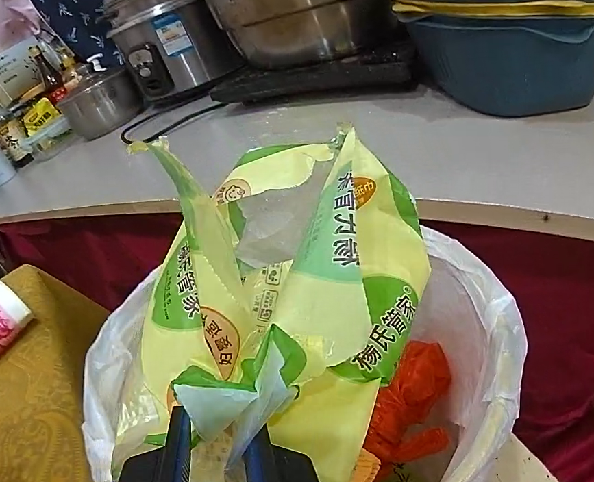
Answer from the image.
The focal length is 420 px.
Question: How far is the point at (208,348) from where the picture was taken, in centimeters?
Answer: 12.4 cm or so.

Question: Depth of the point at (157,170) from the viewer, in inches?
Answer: I'd say 19.6 in.

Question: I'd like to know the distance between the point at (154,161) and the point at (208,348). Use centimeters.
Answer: Estimated: 45.4 cm.

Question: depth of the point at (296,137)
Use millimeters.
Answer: It's 437 mm away.

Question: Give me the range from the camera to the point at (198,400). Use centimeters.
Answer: I'd estimate 9.5 cm.

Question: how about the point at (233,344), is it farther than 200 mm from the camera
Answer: No

